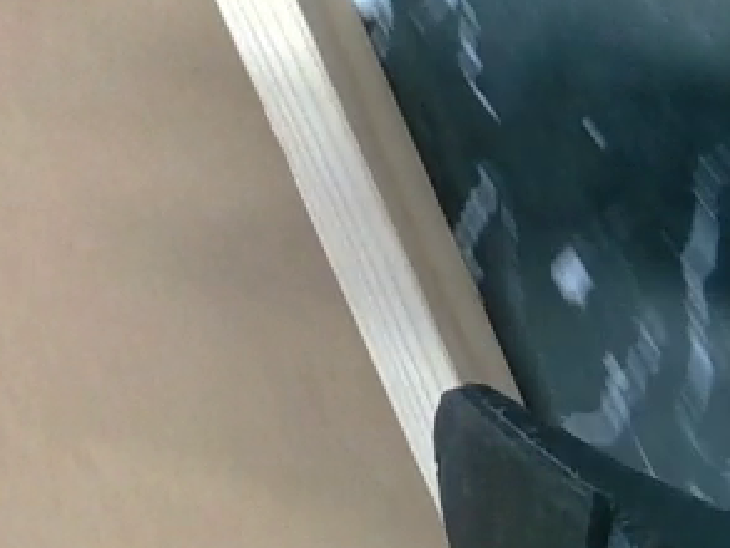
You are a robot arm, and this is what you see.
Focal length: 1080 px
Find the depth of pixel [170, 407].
That's 0.244 meters.
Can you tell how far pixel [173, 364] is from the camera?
About 0.239 meters from the camera.
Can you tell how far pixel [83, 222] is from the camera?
Around 0.235 meters.
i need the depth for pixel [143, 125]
Estimated at 0.218 meters.
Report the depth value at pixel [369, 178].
About 0.194 meters.
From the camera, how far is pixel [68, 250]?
0.239 meters from the camera.
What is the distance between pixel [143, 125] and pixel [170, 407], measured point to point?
Roughly 0.066 meters.
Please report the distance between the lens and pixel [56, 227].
It's about 0.238 meters away.
